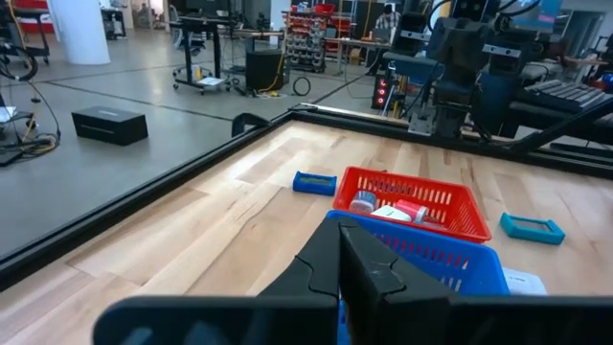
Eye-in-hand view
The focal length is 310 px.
- How much is the distance from the surface at column 178, row 143 to the surface at column 100, row 222?
- 264.0 cm.
- How much is the distance from the surface at column 33, row 154 to the surface at column 293, row 120?
- 264.8 cm.
- How much is the distance from the surface at column 300, row 191 to the surface at column 250, row 181?
- 7.9 cm.
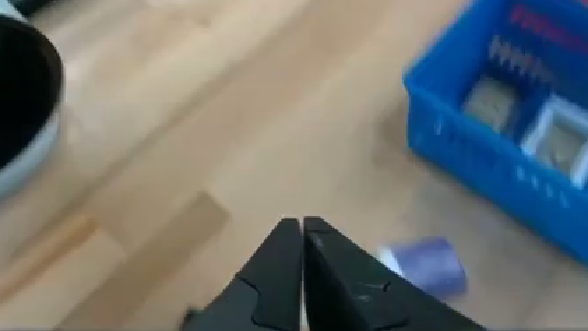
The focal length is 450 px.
- How much is the distance from the surface at column 278, row 62 to the surface at column 183, row 70?
- 6.3 cm.
- How much is the distance from the surface at column 281, row 292 to the surface at column 119, row 212?
- 19.8 cm.
- How much is the distance from the surface at column 520, row 98 to the surface at column 493, row 59?
- 3.1 cm.
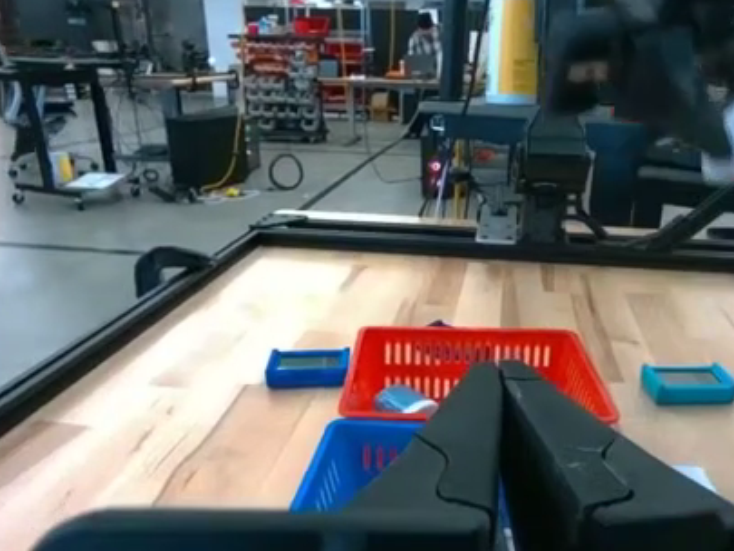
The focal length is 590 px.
- How much is the distance from the surface at column 671, row 336 to the surface at column 278, row 127?
- 490.0 cm.
- How much is the distance from the surface at column 588, row 548 to the surface at column 635, row 164?
- 99.9 cm.
- How much is the distance from the surface at column 78, row 136 to the surface at column 120, row 377?
- 560.4 cm.
